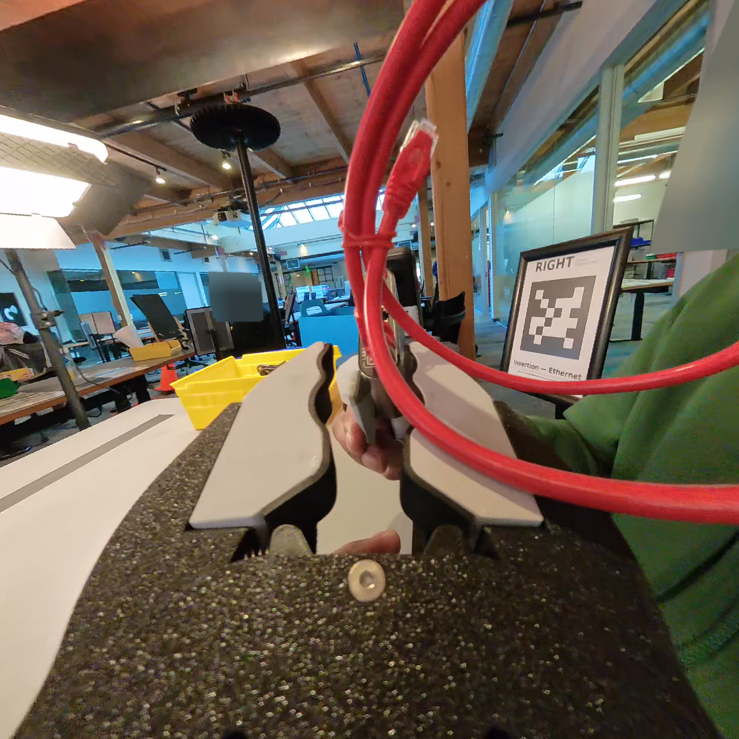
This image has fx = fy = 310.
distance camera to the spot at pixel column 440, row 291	1.78 m
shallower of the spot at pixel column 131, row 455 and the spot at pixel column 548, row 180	the spot at pixel column 131, row 455
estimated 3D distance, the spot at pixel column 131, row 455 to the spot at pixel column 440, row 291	1.60 m
